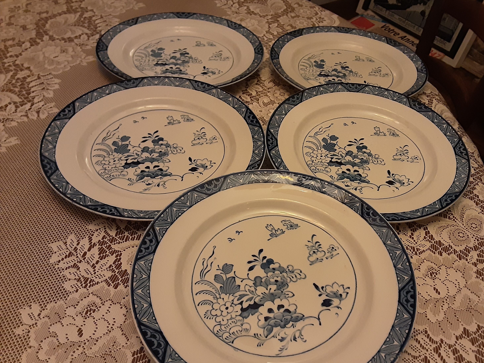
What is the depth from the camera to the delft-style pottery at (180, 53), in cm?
68.2
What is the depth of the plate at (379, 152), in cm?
55.0
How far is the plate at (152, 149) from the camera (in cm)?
51.7
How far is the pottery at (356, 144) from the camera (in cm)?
55.0
